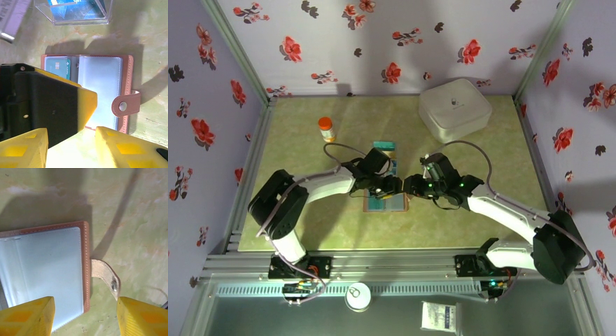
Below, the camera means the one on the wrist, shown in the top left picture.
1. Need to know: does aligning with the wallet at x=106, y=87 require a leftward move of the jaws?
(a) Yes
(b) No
(b)
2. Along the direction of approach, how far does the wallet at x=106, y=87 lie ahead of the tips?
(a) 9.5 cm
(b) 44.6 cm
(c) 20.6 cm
(a)
